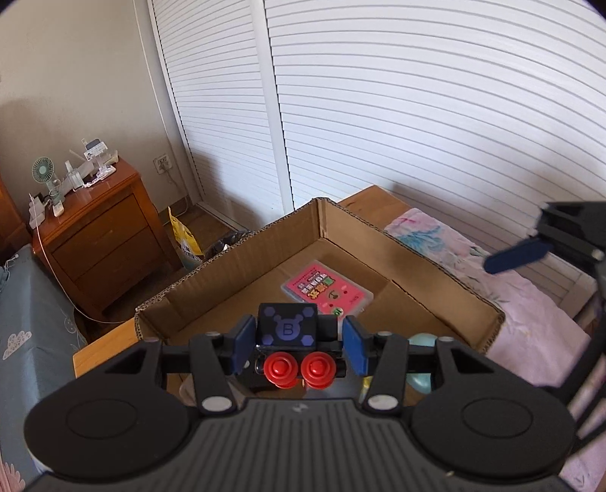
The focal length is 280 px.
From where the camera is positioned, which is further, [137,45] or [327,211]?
[137,45]

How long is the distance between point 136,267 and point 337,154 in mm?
868

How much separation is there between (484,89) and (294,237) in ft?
1.190

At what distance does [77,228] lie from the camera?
717mm

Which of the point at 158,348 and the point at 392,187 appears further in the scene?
the point at 392,187

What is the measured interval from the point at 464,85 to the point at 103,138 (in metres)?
1.312

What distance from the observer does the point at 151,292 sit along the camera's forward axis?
106.3 cm

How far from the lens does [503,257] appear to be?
16.4 cm

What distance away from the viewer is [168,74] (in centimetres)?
96.0

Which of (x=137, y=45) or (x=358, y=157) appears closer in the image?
(x=358, y=157)

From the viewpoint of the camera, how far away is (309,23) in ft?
1.358

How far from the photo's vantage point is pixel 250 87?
2.221ft

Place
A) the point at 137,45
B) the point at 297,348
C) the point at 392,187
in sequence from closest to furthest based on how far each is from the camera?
the point at 297,348 → the point at 392,187 → the point at 137,45

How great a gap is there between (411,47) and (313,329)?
1.465 ft

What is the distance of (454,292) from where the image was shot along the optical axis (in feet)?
0.748

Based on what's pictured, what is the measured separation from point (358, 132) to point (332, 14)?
0.823 feet

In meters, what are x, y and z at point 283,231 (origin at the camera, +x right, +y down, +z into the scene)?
(-0.018, -0.027, 0.324)

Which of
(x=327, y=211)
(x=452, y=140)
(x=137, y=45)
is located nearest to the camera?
(x=327, y=211)

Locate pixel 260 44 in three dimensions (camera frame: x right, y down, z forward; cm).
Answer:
(-9.2, -49.5, 52.4)

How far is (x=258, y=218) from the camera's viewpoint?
3.709 ft

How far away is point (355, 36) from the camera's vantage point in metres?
0.381

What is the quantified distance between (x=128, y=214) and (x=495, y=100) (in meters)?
1.064

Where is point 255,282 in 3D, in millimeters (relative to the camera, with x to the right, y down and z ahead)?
(-52, 33, 332)
